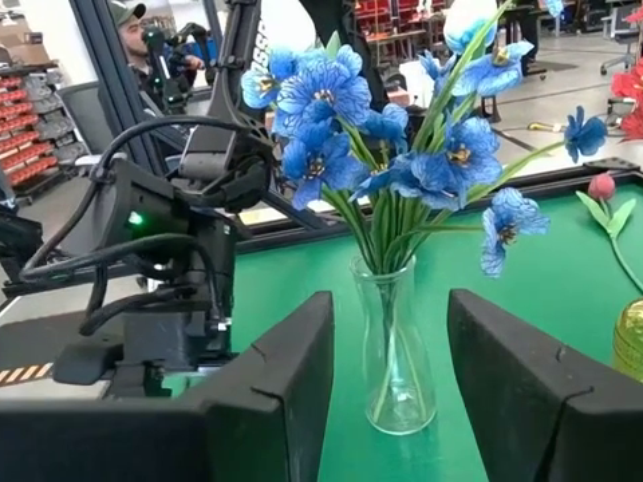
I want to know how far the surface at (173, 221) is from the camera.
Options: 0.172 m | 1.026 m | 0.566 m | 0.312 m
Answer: 0.312 m
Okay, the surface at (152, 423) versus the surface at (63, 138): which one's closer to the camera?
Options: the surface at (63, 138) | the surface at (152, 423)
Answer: the surface at (152, 423)
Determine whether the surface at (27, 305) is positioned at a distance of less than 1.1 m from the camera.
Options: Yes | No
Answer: No
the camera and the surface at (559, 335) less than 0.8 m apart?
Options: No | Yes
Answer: Yes
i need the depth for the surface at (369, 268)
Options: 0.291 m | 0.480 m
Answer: 0.291 m
